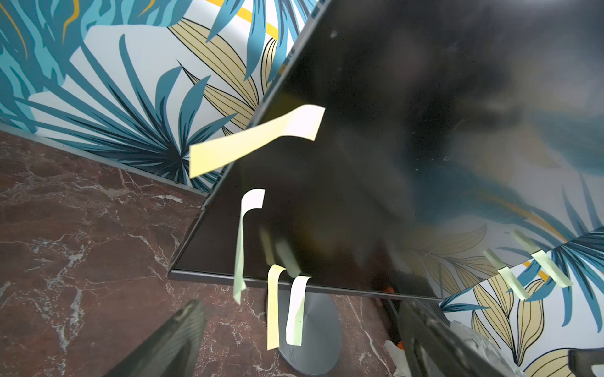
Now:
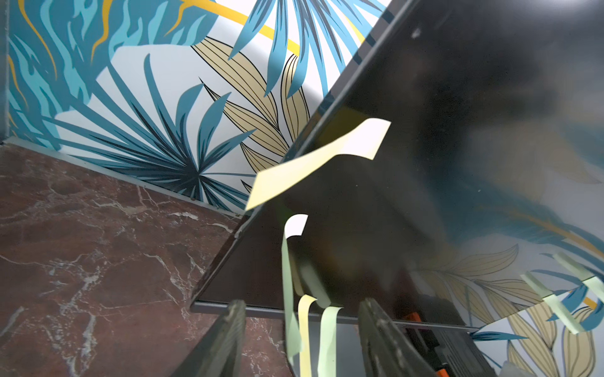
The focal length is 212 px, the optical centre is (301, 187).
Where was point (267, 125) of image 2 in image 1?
[248, 109]
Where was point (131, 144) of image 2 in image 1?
[110, 127]
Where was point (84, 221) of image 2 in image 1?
[66, 202]
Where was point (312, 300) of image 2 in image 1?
[282, 269]
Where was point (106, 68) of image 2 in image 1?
[79, 48]
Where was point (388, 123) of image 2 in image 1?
[323, 109]
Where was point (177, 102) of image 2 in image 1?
[156, 84]
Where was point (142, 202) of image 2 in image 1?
[125, 185]
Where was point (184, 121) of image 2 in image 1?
[163, 104]
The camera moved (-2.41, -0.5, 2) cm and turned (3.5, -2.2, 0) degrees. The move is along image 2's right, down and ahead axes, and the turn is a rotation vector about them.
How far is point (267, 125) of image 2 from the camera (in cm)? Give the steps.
Same point in image 1: (248, 109)
Lens distortion: small
With the camera's turn undone = (248, 109) rotated by (-3.5, 2.2, 0) degrees = (258, 124)
Parallax in x = 258 − 267 = -9 px, too small to triangulate
Depth ≈ 45.9 cm
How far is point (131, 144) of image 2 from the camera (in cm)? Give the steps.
Same point in image 1: (110, 127)
Lens distortion: small
With the camera's turn undone = (110, 127) rotated by (-3.5, 2.2, 0) degrees = (127, 142)
Parallax in x = 127 − 131 = -4 px, too small to triangulate
Depth ≈ 42.4 cm
